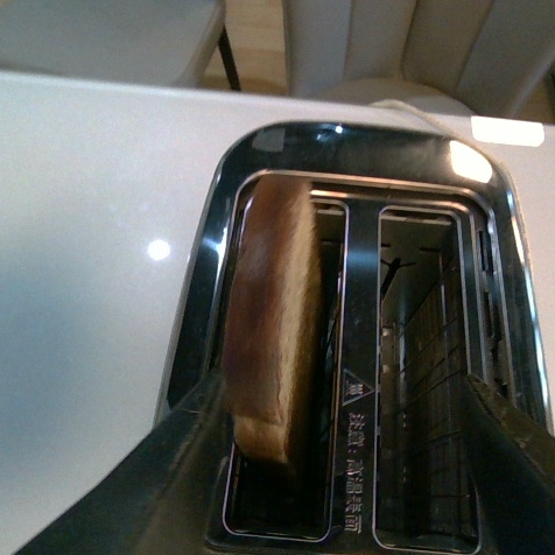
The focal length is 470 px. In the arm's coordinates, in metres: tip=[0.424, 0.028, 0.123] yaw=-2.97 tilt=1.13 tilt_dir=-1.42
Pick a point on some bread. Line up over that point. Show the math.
Bread: pixel (272, 337)
Where the gripper would land: (316, 478)
Gap right in the picture ≈ -0.018 m
Gap up in the picture ≈ 0.033 m
Picture right, in the arm's axes = (cos(yaw), sin(yaw)) = (cos(-2.97), sin(-2.97)) = (-0.985, -0.171)
Picture up, in the arm's axes = (-sin(yaw), cos(yaw)) = (0.171, -0.985)
Move = gap right × picture right + gap up × picture up = -0.018 × (-0.985, -0.171) + 0.033 × (0.171, -0.985) = (0.023, -0.029) m
Target = tip + move = (0.424, 0.028) + (0.023, -0.029) = (0.447, -0.001) m
Length of the move = √(0.023² + (-0.029)²) = 0.037 m
Lined up to begin with (within 0.02 m)? 0.037 ≥ 0.02, so no
